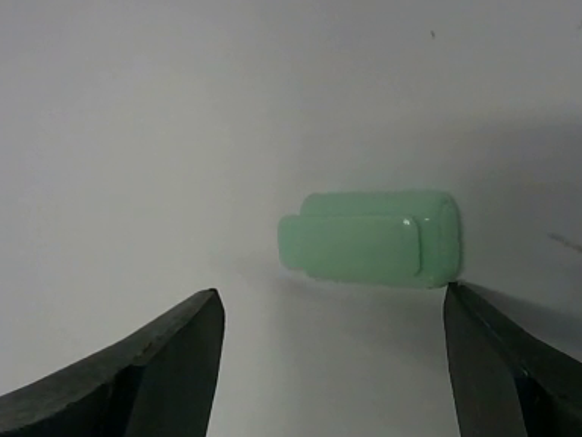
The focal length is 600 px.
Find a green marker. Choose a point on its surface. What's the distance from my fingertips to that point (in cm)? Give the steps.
Where the fingertips would meet: pixel (333, 300), depth ≈ 14.9 cm
Green marker: pixel (393, 240), depth ≈ 14.4 cm
Ahead = object depth - fingertip depth = 14.4 - 14.9 = -0.5 cm
Right of the fingertips ≈ 1.4 cm
Down from the fingertips ≈ -1.5 cm
Straight-line distance = √(ahead² + right² + down²) = √((-0.5)² + 1.4² + (-1.5)²) = 2.1 cm
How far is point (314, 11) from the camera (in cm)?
15.9
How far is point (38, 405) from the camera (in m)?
0.079
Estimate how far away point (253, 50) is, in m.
0.172
